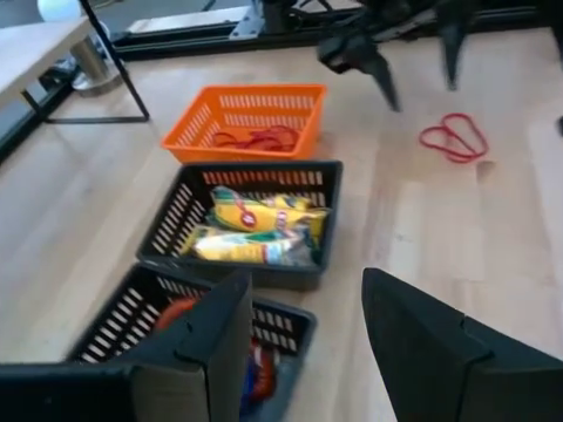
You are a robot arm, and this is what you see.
> Is the black basket @ (x=307, y=179) less than 50 centimetres from the gripper's fingertips? (Y/N)
Y
> does the tool need to go right to center on the orange basket @ (x=235, y=110)
(Y/N)
N
> I need the approach-axis distance from the fingertips to the orange basket @ (x=235, y=110). No need to be exact. Tell me briefly.
The orange basket @ (x=235, y=110): 38 centimetres.
